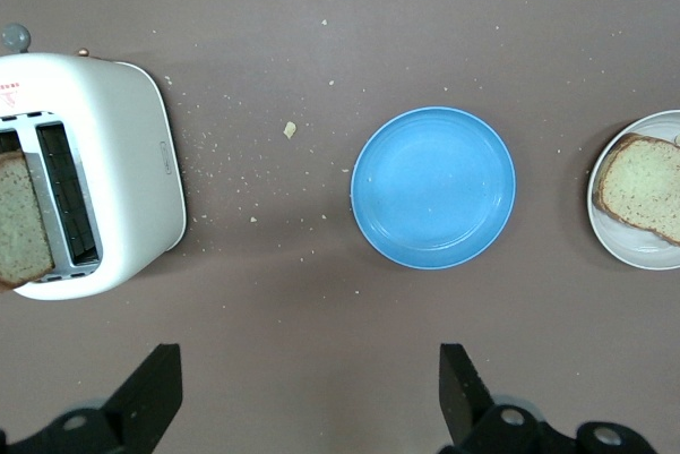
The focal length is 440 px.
Measured along the approach axis, the fingertips are short of the blue plate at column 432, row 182 by 39 cm.
Measured along the approach axis, the fingertips are short of the toaster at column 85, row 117 by 22 cm.
The TCP, moving up or down in the tool frame to center on the toaster, needs to go 10 cm up.
With respect to the gripper tips, the lateral displacement of the toaster is 21 cm left.
The lateral shift required before the jaws line up with the blue plate is 13 cm right.
